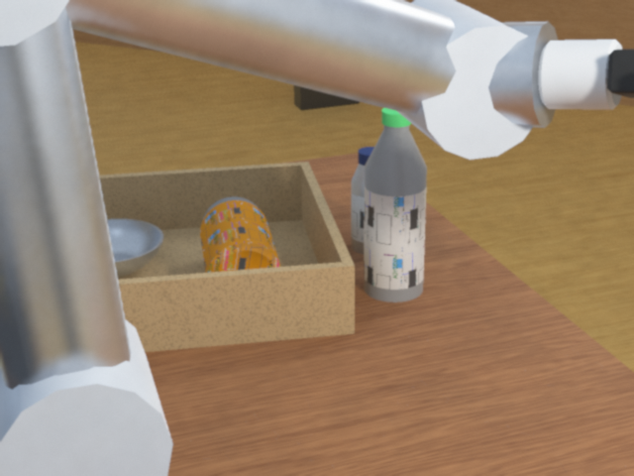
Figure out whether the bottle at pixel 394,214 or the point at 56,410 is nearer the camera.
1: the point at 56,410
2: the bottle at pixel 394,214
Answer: 1
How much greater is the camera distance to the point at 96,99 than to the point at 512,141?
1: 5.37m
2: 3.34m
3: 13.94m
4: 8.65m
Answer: 2
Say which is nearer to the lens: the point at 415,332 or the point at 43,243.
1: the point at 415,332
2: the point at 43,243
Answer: 2
